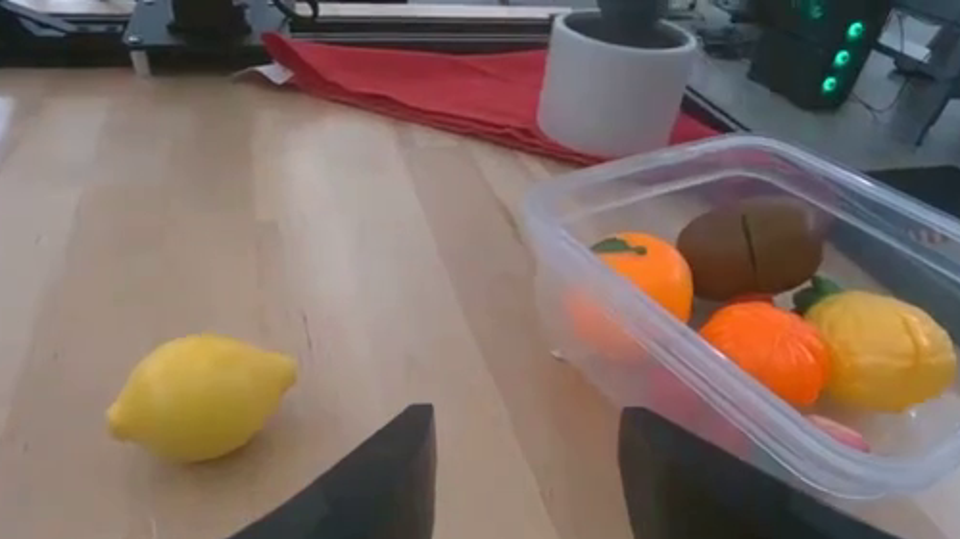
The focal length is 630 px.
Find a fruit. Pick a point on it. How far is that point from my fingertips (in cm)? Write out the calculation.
Where the fingertips would meet: pixel (521, 446), depth ≈ 10.9 cm
Fruit: pixel (204, 390), depth ≈ 20.7 cm
Ahead = object depth − fingertip depth = 20.7 − 10.9 = 9.8 cm
Right of the fingertips ≈ -9.6 cm
Down from the fingertips ≈ -0.2 cm
Total distance = √(ahead² + right² + down²) = √(9.8² + (-9.6)² + (-0.2)²) = 13.7 cm
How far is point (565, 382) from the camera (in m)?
0.272
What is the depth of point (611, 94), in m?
0.411
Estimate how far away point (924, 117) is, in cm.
274.1
